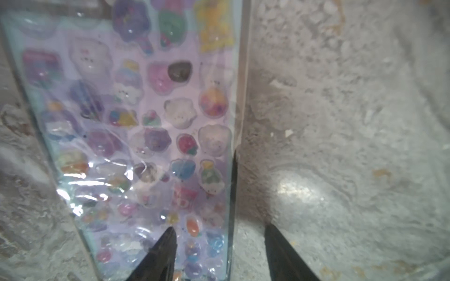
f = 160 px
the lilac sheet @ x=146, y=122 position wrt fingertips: 4 centimetres to the left; 6 centimetres up; 1 centimetre forward
